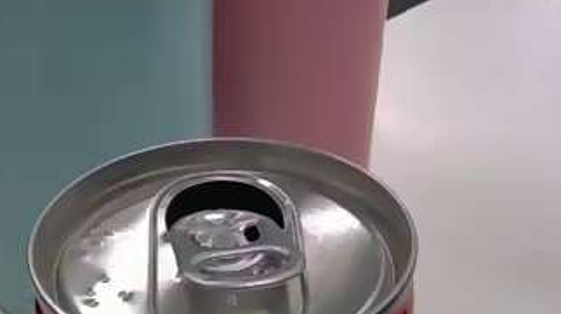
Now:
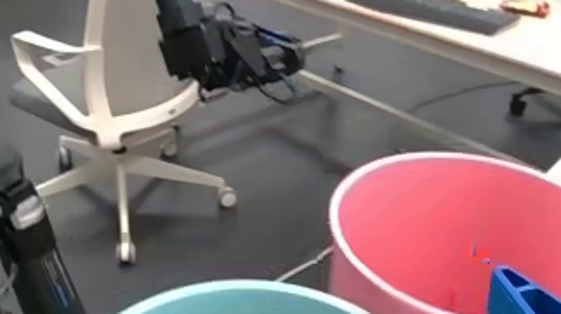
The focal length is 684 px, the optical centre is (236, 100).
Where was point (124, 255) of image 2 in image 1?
hidden
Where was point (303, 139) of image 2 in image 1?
hidden
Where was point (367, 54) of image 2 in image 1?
out of view
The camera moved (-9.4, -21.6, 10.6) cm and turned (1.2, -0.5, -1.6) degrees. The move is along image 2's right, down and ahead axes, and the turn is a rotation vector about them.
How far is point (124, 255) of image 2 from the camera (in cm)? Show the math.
Same point in image 1: hidden, so can't triangulate
Estimated depth ~ 197.6 cm
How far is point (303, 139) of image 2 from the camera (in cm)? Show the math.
Same point in image 1: hidden, so can't triangulate
Estimated depth ~ 270.8 cm
